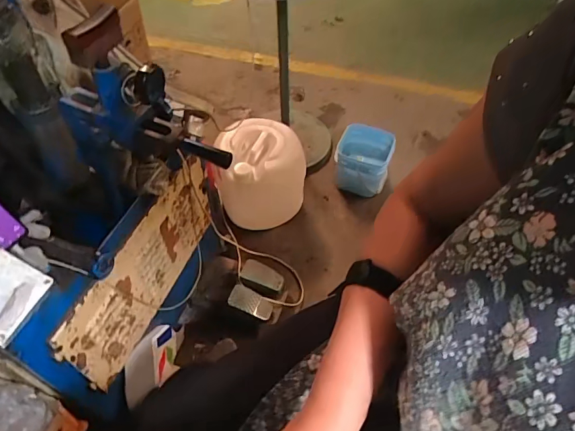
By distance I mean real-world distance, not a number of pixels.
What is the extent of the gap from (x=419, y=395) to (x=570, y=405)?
0.094m

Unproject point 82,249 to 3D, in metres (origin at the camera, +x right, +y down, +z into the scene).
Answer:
(-0.406, 0.067, 0.826)

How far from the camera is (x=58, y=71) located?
800 millimetres

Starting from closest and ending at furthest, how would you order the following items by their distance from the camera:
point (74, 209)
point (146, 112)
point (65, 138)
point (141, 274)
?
point (146, 112)
point (65, 138)
point (74, 209)
point (141, 274)

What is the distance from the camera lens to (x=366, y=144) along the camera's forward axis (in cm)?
168.1

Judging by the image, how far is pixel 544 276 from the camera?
214 mm

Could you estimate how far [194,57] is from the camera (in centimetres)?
227.5

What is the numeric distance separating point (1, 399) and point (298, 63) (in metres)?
2.066

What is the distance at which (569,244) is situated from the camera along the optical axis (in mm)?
206

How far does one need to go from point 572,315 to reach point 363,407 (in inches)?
7.02

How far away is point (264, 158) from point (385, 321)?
1106 mm

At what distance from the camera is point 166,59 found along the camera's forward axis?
210.7 cm

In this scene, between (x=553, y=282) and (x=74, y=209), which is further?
(x=74, y=209)

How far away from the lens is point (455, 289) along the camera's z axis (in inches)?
10.32

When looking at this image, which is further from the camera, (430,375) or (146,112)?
(146,112)

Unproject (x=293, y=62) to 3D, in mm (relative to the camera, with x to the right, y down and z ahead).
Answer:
(32, -865, 2355)

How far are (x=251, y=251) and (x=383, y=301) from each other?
3.882 feet

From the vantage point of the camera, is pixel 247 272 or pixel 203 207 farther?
pixel 247 272

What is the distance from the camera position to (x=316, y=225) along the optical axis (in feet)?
5.543

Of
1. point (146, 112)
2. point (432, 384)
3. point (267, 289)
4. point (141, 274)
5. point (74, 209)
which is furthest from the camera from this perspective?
point (267, 289)

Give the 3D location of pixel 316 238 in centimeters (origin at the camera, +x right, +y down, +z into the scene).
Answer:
(11.6, 9.4, 169.0)

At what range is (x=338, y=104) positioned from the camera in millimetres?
2151

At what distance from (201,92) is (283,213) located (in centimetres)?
119.4
